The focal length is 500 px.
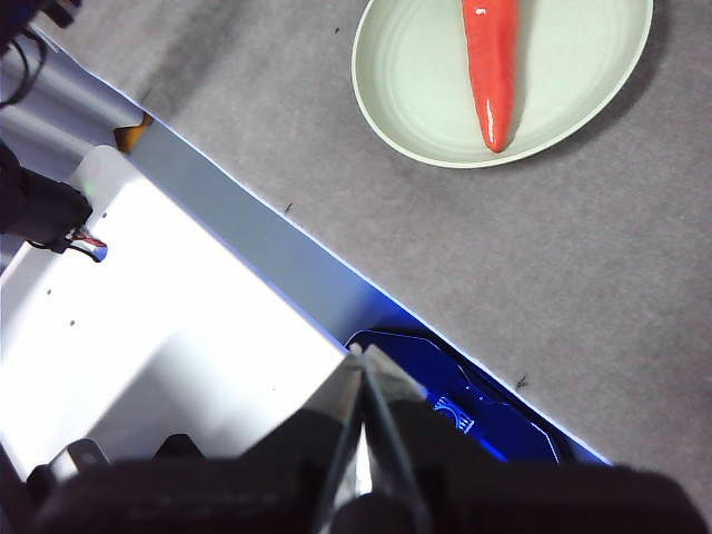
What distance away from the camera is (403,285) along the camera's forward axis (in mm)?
345

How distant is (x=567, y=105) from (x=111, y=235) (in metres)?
0.399

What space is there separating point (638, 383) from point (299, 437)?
0.834ft

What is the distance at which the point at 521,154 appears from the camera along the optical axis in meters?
0.317

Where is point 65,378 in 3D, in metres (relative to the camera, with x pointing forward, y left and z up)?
(0.449, 0.267, -0.101)

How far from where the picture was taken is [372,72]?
0.397 m

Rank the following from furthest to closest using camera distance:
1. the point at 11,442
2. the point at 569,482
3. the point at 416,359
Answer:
the point at 416,359 > the point at 11,442 > the point at 569,482

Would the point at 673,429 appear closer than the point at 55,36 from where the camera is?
Yes

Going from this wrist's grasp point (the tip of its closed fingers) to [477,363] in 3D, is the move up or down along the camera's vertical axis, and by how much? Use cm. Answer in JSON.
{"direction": "down", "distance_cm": 3.6}

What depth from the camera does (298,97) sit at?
1.372 ft

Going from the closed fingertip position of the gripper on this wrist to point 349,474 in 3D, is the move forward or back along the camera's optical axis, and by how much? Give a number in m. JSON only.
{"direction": "back", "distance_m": 0.028}

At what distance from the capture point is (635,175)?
0.305 metres

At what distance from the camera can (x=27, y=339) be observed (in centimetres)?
48.1

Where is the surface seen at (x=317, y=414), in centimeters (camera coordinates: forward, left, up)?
(9.4, 0.9, -2.8)

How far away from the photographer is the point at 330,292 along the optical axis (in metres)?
1.190

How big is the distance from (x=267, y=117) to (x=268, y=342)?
0.625 feet

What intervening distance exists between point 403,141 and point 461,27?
10.0 cm

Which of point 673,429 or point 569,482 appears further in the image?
point 673,429

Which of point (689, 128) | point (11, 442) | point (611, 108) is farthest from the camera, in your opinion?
point (11, 442)

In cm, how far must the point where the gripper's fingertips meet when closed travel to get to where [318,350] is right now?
22.8

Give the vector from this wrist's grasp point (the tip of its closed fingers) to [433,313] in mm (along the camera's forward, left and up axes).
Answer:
(199, -45, -6)

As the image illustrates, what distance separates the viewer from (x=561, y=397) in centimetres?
29.2

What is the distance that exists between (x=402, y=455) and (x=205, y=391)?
33.8 cm

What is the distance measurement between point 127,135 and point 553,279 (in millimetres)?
1639

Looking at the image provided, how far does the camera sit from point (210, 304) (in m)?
0.403

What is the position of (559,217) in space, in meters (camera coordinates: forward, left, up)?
(0.317, -0.122, 0.030)

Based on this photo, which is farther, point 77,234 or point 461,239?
point 77,234
